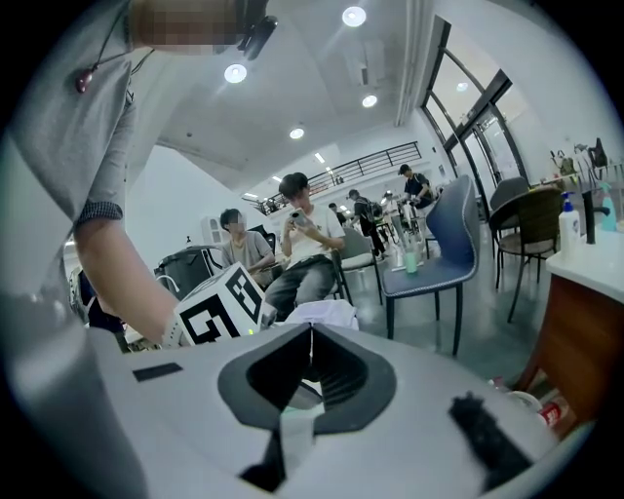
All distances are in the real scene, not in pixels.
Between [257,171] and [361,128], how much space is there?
4993 mm

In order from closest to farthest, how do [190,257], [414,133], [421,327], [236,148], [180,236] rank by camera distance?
[421,327] → [190,257] → [180,236] → [414,133] → [236,148]

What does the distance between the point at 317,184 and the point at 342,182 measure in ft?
3.853

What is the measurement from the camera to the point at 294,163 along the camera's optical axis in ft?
20.067

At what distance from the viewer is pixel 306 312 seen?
0.349 meters

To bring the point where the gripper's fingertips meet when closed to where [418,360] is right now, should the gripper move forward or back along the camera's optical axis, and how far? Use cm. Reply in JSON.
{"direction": "back", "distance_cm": 4.8}

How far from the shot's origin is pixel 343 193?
5.757 m

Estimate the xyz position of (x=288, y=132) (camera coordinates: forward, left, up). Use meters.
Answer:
(4.954, 1.105, 4.797)

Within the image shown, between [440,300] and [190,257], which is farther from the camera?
[190,257]

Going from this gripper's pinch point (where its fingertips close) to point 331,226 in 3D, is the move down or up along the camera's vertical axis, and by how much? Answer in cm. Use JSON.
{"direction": "up", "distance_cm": 22.3}

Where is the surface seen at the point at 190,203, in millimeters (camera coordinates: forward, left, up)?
(2391, 2545, 964)

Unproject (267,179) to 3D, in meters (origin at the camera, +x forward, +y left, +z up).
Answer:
(6.559, 2.324, 3.438)

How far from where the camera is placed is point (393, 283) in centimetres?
63.0

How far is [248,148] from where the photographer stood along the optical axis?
16.928 ft

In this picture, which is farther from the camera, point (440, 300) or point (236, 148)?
point (236, 148)

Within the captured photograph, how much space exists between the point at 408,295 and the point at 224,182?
7719 mm

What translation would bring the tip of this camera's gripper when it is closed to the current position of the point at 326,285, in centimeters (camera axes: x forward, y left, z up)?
(64.4, -6.3, -12.8)

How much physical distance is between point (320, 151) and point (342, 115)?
183.0 centimetres

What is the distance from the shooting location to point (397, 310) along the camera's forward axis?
1.062m

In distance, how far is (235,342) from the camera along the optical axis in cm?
7.0

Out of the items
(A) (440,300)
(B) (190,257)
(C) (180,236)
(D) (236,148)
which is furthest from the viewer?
(D) (236,148)

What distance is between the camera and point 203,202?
2.703 metres

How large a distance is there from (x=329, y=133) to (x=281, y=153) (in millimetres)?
2251

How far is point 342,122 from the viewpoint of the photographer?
4.857 metres

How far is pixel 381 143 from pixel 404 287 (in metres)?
6.660

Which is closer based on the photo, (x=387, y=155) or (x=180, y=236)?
(x=180, y=236)

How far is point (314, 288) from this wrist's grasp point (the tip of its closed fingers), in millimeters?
605
